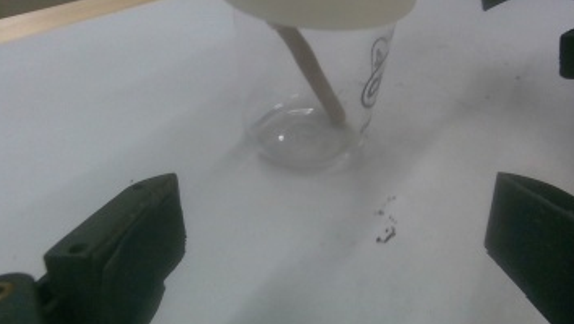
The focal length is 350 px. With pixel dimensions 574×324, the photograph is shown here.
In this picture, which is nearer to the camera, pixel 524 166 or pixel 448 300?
pixel 448 300

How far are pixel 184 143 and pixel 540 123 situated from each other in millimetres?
233

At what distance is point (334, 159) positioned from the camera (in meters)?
0.200

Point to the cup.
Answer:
[313,76]

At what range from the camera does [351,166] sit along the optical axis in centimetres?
19.6

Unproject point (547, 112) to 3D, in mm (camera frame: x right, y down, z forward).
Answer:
(184, -35, 240)

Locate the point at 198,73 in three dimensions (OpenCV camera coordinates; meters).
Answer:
(-0.064, -0.064, 0.258)

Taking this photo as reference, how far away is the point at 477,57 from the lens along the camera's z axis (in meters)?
0.295

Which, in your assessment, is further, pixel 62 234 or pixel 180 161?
pixel 180 161

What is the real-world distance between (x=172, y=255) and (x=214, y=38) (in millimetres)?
251

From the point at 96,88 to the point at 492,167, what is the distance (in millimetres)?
256

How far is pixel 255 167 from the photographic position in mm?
193

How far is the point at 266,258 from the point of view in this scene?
155mm

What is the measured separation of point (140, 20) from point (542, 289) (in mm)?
342

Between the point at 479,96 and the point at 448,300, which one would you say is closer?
the point at 448,300

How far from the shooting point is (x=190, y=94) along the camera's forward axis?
23.8 centimetres

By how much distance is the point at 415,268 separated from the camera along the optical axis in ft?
0.501

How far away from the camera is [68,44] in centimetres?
28.0
